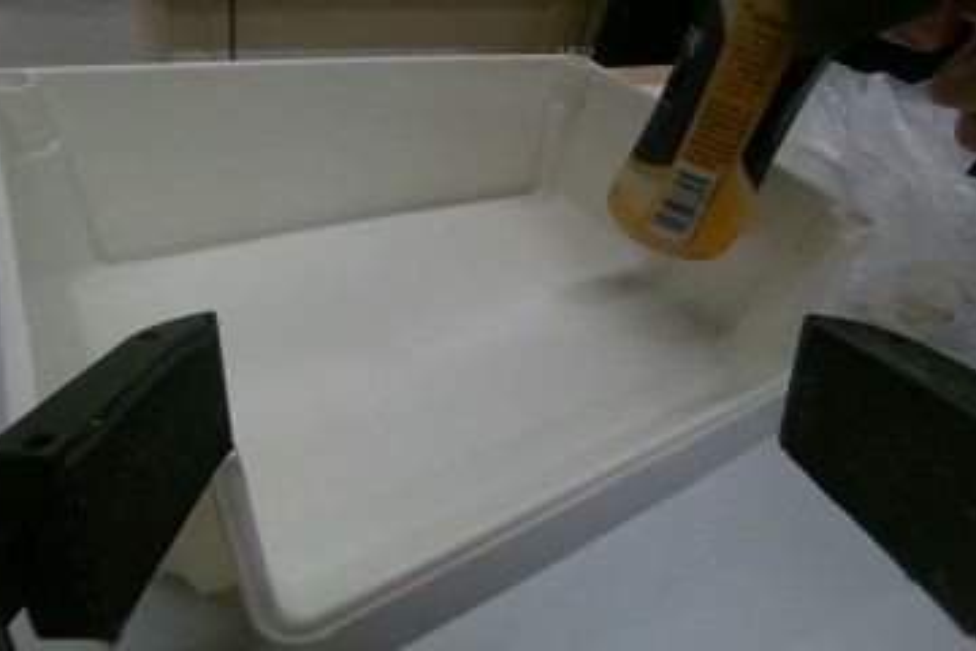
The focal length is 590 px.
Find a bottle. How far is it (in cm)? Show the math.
Position in the image: (689, 177)
Edge pixels: (663, 96), (773, 150)
Apparent size = √((773 - 663)² + (150 - 96)²) = 123 px
Physical size ≈ 4.7 cm
Depth = focal length · physical size / apparent size = 590 · 4.7 / 123 = 22.5 cm
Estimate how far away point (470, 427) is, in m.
0.23
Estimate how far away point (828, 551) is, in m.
0.21
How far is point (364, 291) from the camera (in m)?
0.28
